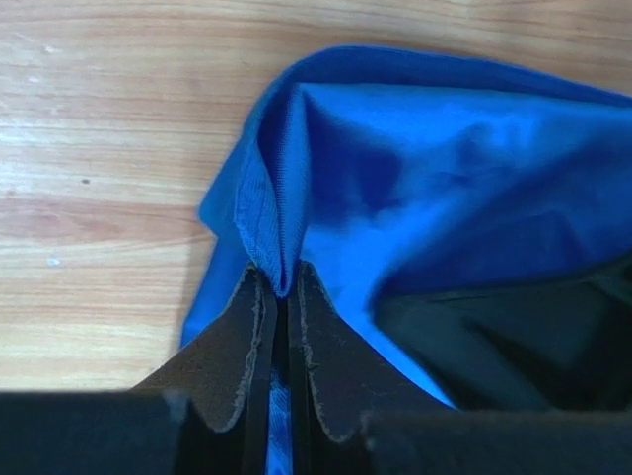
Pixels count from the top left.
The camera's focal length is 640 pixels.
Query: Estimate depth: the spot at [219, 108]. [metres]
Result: 0.209
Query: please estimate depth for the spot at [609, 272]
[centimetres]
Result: 17.2
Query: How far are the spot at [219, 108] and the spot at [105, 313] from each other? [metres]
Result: 0.084
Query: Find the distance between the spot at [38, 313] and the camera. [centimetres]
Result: 22.2
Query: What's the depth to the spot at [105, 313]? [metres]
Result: 0.226
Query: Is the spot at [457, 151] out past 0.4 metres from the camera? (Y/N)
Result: N.
